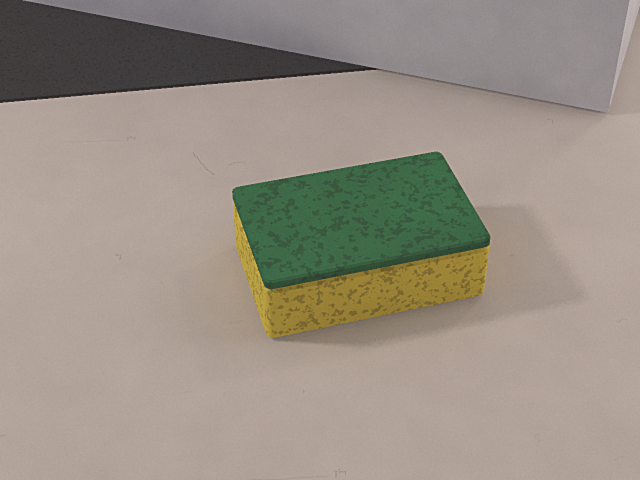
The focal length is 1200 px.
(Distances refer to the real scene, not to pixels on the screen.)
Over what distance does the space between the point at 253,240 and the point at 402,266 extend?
0.07 metres

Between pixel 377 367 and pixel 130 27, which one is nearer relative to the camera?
pixel 377 367

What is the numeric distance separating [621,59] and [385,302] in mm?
255

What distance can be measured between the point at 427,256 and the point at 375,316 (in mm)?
42

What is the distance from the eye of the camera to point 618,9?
0.68m

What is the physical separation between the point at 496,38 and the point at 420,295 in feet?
0.66

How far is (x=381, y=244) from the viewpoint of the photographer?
581mm

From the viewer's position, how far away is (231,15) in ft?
2.54

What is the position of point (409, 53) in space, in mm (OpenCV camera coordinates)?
(56, -116, 747)

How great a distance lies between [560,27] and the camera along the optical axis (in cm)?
70.0

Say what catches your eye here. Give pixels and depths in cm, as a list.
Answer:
- sponge (358, 243): 58.1 cm

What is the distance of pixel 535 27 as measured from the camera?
0.70m

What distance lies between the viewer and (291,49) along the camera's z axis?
0.78m

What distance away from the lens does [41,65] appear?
2.511ft

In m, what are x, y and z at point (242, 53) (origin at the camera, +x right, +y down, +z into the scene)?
(-0.050, -0.120, 0.775)

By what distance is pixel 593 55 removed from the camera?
0.70m

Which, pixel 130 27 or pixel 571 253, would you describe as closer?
pixel 571 253

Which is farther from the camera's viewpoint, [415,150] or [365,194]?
[415,150]
